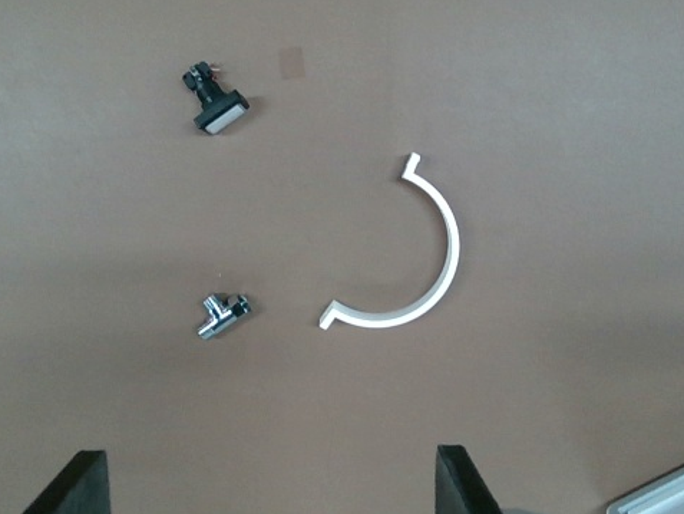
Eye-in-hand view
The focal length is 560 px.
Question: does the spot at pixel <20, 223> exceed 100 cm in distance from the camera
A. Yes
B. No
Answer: B

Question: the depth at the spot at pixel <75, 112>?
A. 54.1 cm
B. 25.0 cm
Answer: A

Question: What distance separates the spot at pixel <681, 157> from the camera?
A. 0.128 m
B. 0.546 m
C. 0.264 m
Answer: B

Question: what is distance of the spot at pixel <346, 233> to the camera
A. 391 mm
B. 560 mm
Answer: B

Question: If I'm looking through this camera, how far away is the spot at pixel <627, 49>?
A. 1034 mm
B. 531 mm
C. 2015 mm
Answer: B

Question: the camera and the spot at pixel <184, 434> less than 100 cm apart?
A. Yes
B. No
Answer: A

